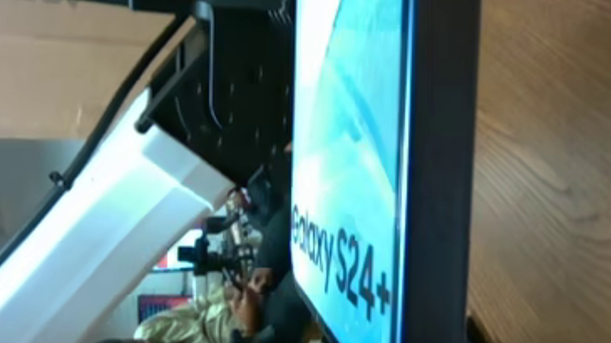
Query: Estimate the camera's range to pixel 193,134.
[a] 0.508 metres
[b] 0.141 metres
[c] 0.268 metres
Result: c
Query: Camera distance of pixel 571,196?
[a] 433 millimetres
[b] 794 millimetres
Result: a
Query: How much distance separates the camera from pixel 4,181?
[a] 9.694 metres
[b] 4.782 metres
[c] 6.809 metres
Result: b
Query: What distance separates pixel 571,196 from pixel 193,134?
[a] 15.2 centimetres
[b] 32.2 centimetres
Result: b
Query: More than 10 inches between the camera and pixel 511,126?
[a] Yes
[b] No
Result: a
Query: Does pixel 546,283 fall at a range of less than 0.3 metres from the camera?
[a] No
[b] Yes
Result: a
